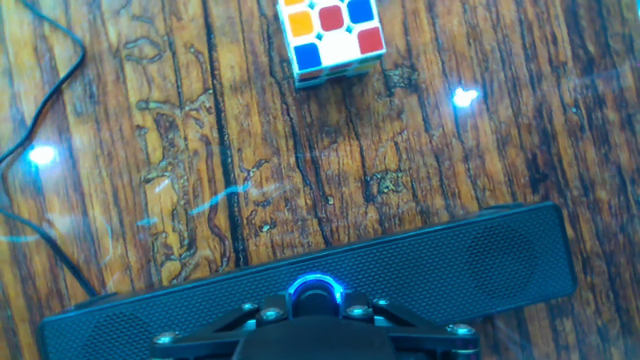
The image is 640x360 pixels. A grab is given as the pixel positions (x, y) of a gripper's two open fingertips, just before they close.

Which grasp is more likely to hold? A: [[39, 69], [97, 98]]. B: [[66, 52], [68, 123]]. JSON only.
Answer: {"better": "A", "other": "slips"}

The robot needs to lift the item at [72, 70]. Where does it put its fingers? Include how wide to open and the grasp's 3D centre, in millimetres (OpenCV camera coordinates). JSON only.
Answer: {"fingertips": [[51, 74], [87, 89]], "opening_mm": 26, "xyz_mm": [-172, -64, 309]}

